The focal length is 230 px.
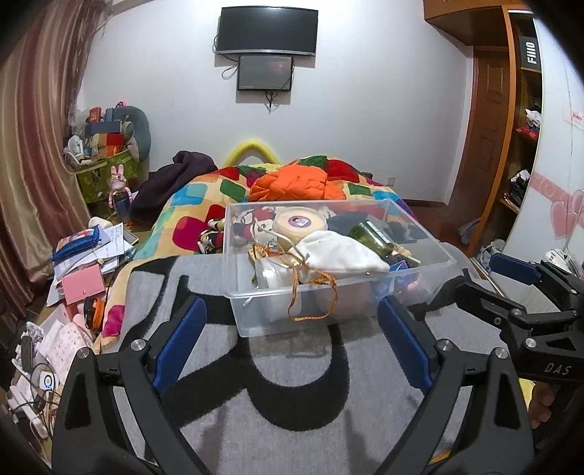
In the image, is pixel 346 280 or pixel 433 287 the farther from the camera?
pixel 433 287

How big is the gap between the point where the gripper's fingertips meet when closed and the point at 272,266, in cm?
7.6

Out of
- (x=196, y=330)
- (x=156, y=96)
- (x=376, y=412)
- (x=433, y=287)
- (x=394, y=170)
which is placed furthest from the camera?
(x=394, y=170)

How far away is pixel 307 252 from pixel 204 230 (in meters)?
0.53

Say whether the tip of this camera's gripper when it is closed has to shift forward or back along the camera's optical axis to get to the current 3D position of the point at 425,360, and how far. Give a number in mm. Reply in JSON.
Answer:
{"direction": "back", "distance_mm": 73}

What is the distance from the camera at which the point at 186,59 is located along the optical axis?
116.9 cm

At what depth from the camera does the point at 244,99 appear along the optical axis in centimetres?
145.0

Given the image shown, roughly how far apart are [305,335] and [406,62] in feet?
7.28

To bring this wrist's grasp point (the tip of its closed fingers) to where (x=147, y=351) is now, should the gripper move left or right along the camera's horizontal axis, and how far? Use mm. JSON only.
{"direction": "left", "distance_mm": 51}

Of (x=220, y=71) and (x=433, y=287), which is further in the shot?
(x=220, y=71)

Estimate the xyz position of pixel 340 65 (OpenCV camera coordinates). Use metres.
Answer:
(0.379, -1.346, 1.367)

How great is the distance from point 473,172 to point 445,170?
371mm

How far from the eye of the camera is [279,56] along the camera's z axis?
123.7 cm

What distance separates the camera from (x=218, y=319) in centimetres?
22.1

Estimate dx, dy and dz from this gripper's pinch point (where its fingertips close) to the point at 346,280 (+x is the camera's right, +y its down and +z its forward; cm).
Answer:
(4.7, 0.3, 5.5)

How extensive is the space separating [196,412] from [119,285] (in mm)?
405

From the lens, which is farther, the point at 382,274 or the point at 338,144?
the point at 338,144

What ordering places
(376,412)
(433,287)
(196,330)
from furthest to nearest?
(433,287), (376,412), (196,330)

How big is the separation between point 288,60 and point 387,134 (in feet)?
3.51

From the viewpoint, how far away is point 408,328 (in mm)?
75

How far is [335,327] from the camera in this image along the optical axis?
0.744ft

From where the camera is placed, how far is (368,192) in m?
0.86

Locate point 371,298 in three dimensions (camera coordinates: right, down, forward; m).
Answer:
(0.080, 0.064, 0.211)

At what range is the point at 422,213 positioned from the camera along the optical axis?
207.6 cm

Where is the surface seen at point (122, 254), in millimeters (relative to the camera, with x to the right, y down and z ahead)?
(-514, 55, 533)

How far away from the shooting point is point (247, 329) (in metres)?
0.20

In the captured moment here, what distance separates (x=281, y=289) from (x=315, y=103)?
1.75 meters
